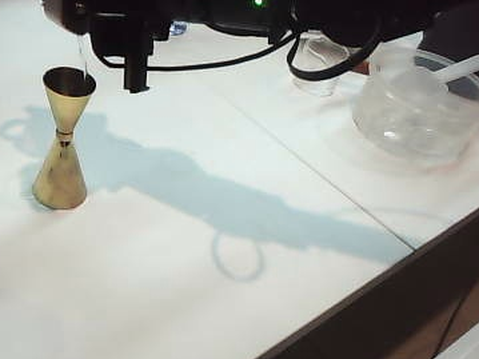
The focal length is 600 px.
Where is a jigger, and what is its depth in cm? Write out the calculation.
Position in the image: (59, 183)
Edge pixels: (57, 209), (69, 68)
Size in pixels = sqrt((69 - 57)^2 + (209 - 68)^2) = 142 px
True size ≈ 13.2 cm
Distance from the camera = focal length * true size / size in pixels = 600 * 13.2 / 142 = 55.8 cm
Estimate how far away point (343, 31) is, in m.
0.411
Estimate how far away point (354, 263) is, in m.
0.598
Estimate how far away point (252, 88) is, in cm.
79.7
